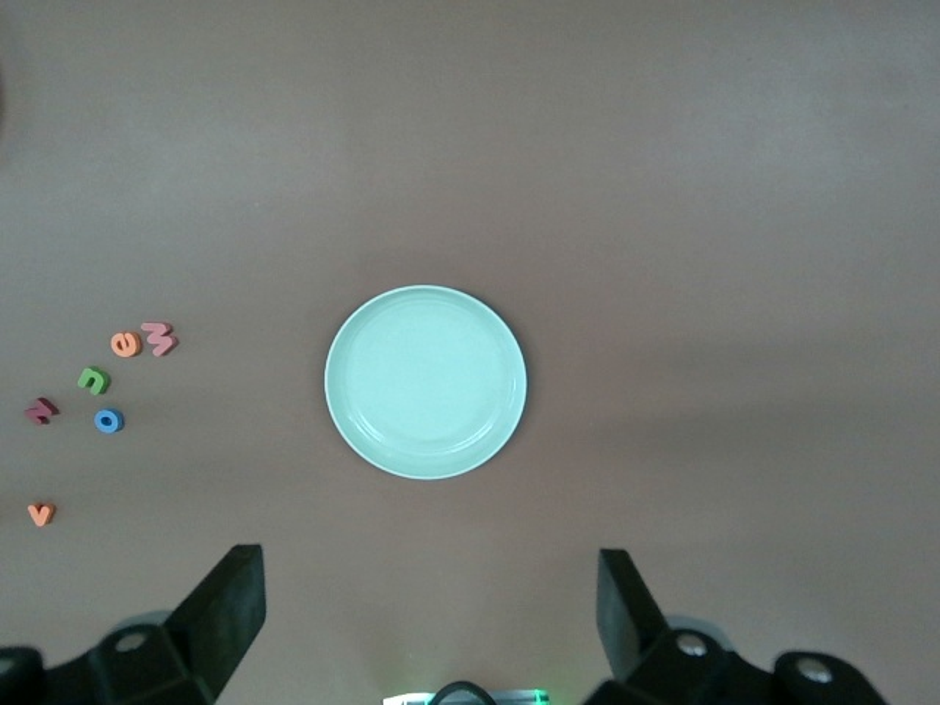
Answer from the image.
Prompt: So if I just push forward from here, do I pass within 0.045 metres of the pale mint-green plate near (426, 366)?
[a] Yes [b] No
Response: [a] Yes

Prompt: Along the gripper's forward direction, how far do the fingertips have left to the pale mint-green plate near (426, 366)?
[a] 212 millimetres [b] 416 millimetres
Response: [b] 416 millimetres

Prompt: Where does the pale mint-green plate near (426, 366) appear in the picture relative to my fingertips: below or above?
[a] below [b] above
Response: [b] above

